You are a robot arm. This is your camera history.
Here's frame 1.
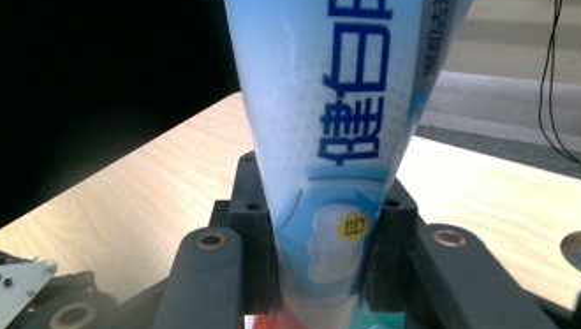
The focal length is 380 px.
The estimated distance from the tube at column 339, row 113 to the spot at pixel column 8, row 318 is 24.6 cm.
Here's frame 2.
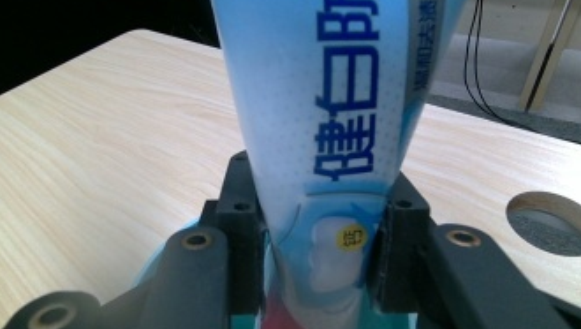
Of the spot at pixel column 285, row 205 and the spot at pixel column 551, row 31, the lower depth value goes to the spot at pixel column 285, row 205.
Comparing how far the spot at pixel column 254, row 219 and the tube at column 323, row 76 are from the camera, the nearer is the tube at column 323, row 76.
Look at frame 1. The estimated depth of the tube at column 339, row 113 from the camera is 5.8 cm.
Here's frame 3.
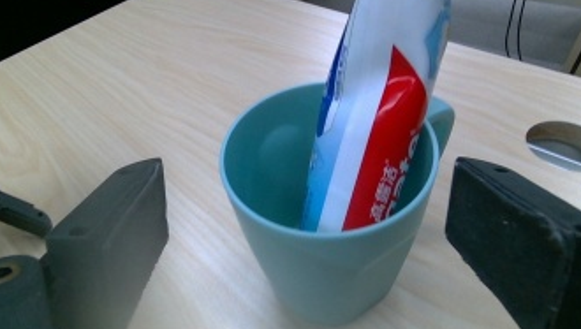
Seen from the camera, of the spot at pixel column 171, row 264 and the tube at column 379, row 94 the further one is the spot at pixel column 171, row 264.
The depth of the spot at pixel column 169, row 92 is 37.0 cm.
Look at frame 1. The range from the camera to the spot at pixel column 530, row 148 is 141.6 cm.
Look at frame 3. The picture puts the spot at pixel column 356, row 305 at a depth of 18.4 cm.
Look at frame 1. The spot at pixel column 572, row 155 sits 134.6 cm from the camera.
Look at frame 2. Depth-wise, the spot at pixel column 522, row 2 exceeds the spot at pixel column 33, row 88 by 69.5 cm.
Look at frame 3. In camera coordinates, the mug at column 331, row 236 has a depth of 12.5 cm.
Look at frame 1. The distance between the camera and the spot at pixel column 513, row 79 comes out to 145.8 cm.
